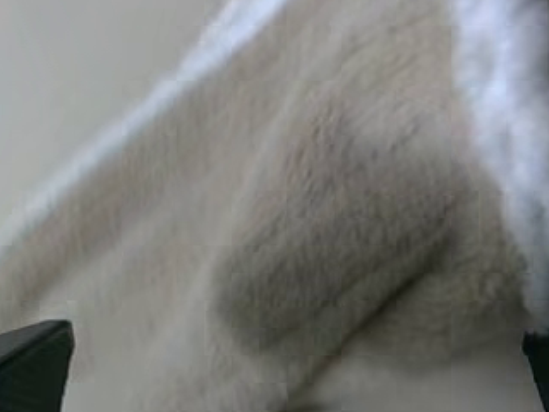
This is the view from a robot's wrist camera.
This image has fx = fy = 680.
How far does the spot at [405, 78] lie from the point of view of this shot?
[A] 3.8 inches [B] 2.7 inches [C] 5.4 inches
A
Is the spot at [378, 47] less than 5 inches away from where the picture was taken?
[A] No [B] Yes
B
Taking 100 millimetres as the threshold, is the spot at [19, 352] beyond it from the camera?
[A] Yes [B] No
B
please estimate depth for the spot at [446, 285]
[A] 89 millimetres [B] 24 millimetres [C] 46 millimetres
A
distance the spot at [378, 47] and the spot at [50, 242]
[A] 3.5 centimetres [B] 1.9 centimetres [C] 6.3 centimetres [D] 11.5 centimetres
D
